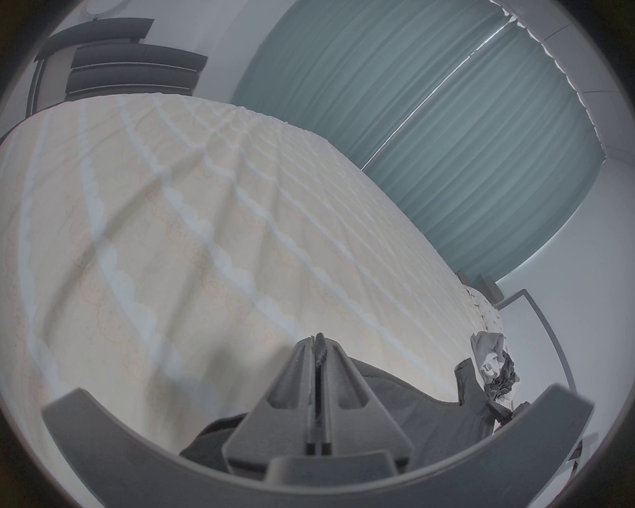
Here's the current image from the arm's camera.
Tell me if the spot at pixel (x=450, y=225) is nearer to the camera than 310 cm. Answer yes or no. Answer: Yes.
Tell me if the spot at pixel (x=348, y=324) is nearer to the camera than 10 cm. Answer yes or no. Answer: No.
Tell me if the spot at pixel (x=234, y=265) is nearer to the camera than 6 cm. Answer yes or no. Answer: No.
